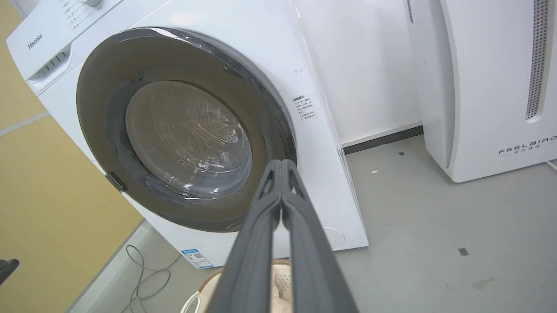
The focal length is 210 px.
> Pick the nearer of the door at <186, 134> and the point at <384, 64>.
The door at <186, 134>
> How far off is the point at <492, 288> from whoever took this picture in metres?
~0.428 metres
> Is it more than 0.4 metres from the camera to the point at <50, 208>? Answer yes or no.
Yes
